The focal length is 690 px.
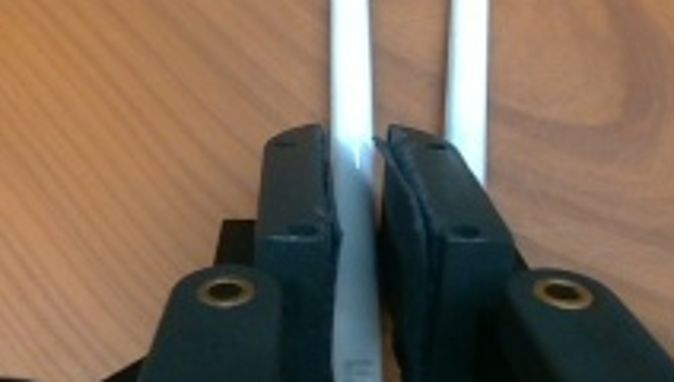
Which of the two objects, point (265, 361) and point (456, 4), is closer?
point (265, 361)

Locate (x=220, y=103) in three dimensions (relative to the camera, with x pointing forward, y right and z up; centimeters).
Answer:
(11.8, -2.0, 1.5)

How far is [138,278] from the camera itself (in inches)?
4.34

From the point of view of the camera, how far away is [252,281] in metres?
0.07

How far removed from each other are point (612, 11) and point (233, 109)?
0.232ft

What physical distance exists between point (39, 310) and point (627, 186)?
0.10 metres

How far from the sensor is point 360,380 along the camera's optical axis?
0.294ft

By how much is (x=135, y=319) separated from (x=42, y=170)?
30mm

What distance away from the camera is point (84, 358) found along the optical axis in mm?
107

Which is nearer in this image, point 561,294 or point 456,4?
point 561,294

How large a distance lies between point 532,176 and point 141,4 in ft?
0.25

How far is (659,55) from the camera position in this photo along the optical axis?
0.409 ft

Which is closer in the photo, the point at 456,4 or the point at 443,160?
the point at 443,160

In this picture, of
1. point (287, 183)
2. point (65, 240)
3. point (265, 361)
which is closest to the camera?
point (265, 361)

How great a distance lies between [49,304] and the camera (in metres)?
0.11

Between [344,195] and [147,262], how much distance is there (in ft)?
0.12

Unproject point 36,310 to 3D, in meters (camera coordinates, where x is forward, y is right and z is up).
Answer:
(0.108, -0.048, -0.019)

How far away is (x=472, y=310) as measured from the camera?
76mm

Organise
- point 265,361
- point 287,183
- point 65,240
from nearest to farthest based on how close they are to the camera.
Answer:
point 265,361 < point 287,183 < point 65,240

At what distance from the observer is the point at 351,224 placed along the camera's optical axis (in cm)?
9.6

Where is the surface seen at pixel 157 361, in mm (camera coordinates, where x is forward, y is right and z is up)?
(61, -16, -15)

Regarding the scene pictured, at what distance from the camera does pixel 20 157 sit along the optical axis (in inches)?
4.49
